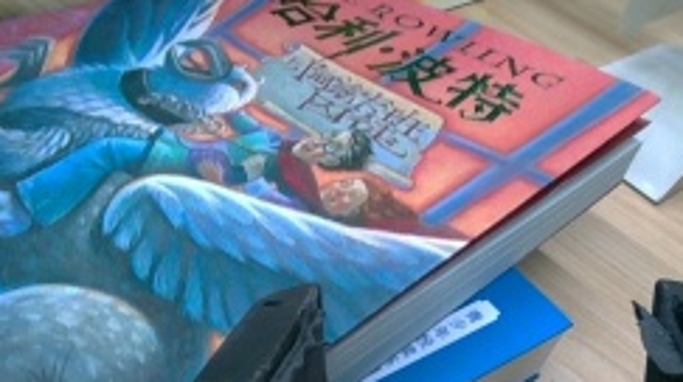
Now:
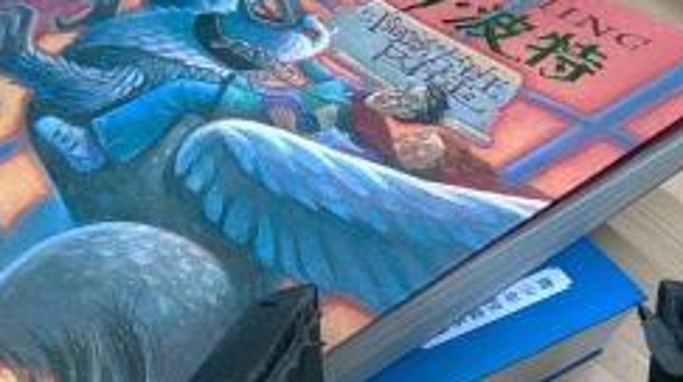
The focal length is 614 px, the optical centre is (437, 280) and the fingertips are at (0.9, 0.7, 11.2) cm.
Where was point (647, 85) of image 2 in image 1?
[560, 123]
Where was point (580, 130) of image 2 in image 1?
[497, 169]
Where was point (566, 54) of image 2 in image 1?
[484, 95]
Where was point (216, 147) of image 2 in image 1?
[144, 204]
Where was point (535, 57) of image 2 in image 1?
[455, 99]
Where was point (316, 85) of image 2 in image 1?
[243, 136]
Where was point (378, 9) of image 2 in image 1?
[304, 58]
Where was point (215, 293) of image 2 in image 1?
[144, 351]
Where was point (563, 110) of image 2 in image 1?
[481, 151]
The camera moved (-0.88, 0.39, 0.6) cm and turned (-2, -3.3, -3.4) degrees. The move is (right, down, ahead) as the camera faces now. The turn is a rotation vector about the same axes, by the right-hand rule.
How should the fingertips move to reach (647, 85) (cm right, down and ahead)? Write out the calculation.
Same point in image 1: (560, 123)
Lens distortion: small
With the camera's turn undone = (560, 123) rotated by (2, 3.3, 3.4) degrees = (609, 106)
Disparity in x = 609 - 647 = -38 px
Pixels from centre = 609 - 437 = 172 px
Depth = (focal length · move right - pixels from centre · move ahead) / disparity = (614 · (-0.88) - 172 · 0.6) / (-38) = (-540.32 - 103.2) / (-38) = -643.52 / (-38) = 16.9 cm
Right of the camera = (x - centre x) · depth / focal length = (647 - 437) · 16.9 / 614 = 5.8 cm
Down from the camera = (y - centre y) · depth / focal length = (85 - 280) · 16.9 / 614 = -5.4 cm
From the fingertips = (right, down, depth) - fingertips = (5.8, -5.4, 16.9) - (0.9, 0.7, 11.2) = (4.9, -6.1, 5.7) cm
Is that point where the fingertips would close? no
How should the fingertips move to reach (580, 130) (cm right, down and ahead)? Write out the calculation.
Same point in image 1: (497, 169)
Lens distortion: small
With the camera's turn undone = (497, 169) rotated by (2, 3.3, 3.4) degrees = (541, 151)
Disparity in x = 541 - 580 = -39 px
Pixels from centre = 541 - 437 = 104 px
Depth = (focal length · move right - pixels from centre · move ahead) / disparity = (614 · (-0.88) - 104 · 0.6) / (-39) = (-540.32 - 62.4) / (-39) = -602.72 / (-39) = 15.5 cm
Right of the camera = (x - centre x) · depth / focal length = (580 - 437) · 15.5 / 614 = 3.6 cm
Down from the camera = (y - centre y) · depth / focal length = (130 - 280) · 15.5 / 614 = -3.8 cm
From the fingertips = (right, down, depth) - fingertips = (3.6, -3.8, 15.5) - (0.9, 0.7, 11.2) = (2.7, -4.5, 4.3) cm
Is that point where the fingertips would close? no
